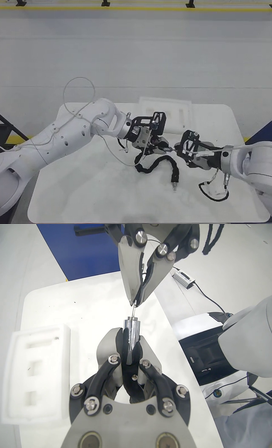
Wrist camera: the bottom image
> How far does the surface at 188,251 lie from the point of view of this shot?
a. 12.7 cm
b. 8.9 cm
b. 8.9 cm
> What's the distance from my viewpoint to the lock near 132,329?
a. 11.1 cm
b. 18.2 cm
a. 11.1 cm
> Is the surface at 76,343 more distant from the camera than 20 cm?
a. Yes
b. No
a. Yes
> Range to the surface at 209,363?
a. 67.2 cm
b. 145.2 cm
a. 67.2 cm
